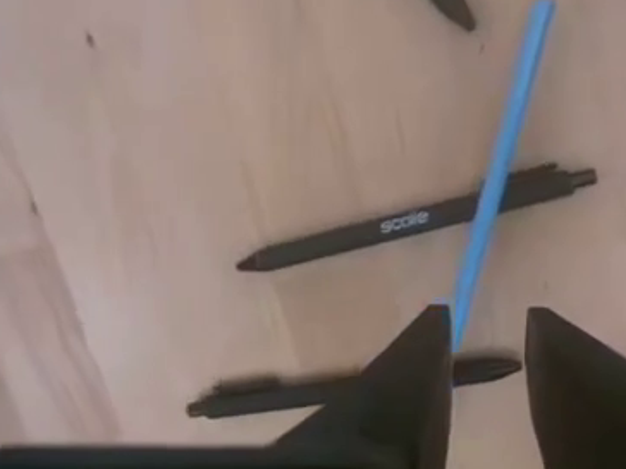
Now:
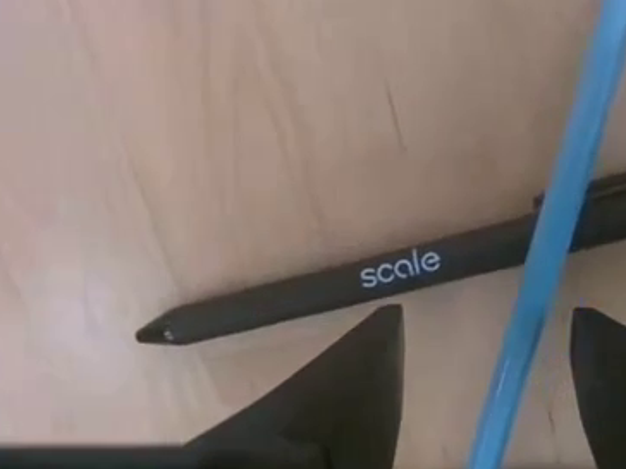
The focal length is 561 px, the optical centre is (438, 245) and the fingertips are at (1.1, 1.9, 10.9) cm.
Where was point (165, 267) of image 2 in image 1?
[254, 224]
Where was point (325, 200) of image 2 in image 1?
[359, 183]
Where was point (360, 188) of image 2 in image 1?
[380, 175]
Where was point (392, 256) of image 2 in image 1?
[400, 214]
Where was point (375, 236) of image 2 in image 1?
[388, 203]
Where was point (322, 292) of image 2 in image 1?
[356, 237]
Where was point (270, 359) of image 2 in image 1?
[320, 281]
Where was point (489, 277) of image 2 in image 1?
[454, 228]
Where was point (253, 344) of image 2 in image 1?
[309, 271]
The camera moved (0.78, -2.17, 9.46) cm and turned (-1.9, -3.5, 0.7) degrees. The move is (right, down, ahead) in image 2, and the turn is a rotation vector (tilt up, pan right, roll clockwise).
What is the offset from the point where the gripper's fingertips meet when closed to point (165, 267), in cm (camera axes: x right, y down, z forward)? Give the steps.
In image 1: (254, 224)
Lens distortion: small
Without the rotation = (254, 224) rotated by (1.9, 3.5, -0.7) degrees = (291, 208)
Disparity in x = 291 - 165 = 126 px
Pixels from centre = 291 - 438 = -147 px
Depth = (focal length × move right - pixels from centre × move ahead) / disparity = (561 × 0.78 - (-147) × 9.46) / 126 = (437.58 - (-1390.62)) / 126 = 1828.2 / 126 = 14.5 cm
Right of the camera = (x - centre x) × depth / focal length = (165 - 438) × 14.5 / 561 = -7.1 cm
Down from the camera = (y - centre y) × depth / focal length = (267 - 245) × 14.5 / 561 = 0.6 cm
Offset = (right, down, depth) - fingertips = (-7.1, 0.6, 14.5) - (1.1, 1.9, 10.9) = (-8.2, -1.3, 3.6) cm
Would the fingertips close on that exact spot? no
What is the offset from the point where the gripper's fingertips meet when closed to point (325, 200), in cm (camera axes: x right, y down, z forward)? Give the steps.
In image 1: (359, 183)
Lens distortion: small
Without the rotation = (359, 183) rotated by (1.9, 3.5, -0.7) degrees = (393, 165)
Disparity in x = 393 - 325 = 68 px
Pixels from centre = 393 - 438 = -45 px
Depth = (focal length × move right - pixels from centre × move ahead) / disparity = (561 × 0.78 - (-45) × 9.46) / 68 = (437.58 - (-425.7)) / 68 = 863.28 / 68 = 12.7 cm
Right of the camera = (x - centre x) × depth / focal length = (325 - 438) × 12.7 / 561 = -2.6 cm
Down from the camera = (y - centre y) × depth / focal length = (200 - 245) × 12.7 / 561 = -1.0 cm
Offset = (right, down, depth) - fingertips = (-2.6, -1.0, 12.7) - (1.1, 1.9, 10.9) = (-3.7, -2.9, 1.8) cm
Would the fingertips close on that exact spot? no
